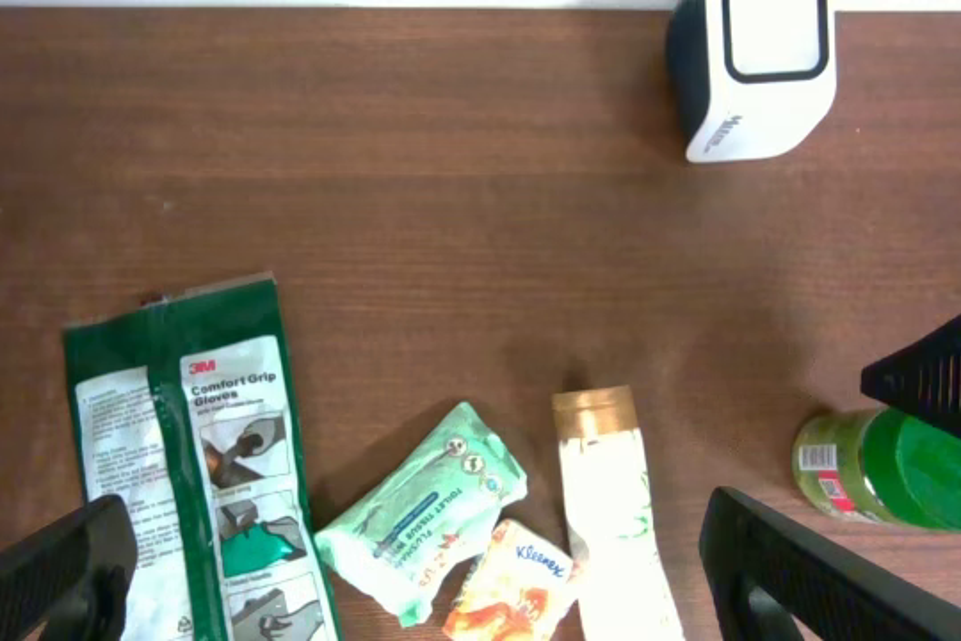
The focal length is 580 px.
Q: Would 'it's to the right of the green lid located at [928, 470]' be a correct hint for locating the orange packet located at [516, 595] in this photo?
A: no
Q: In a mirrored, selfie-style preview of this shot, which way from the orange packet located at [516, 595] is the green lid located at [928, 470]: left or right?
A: left
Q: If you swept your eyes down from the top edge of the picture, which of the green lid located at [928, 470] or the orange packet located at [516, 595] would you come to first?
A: the green lid
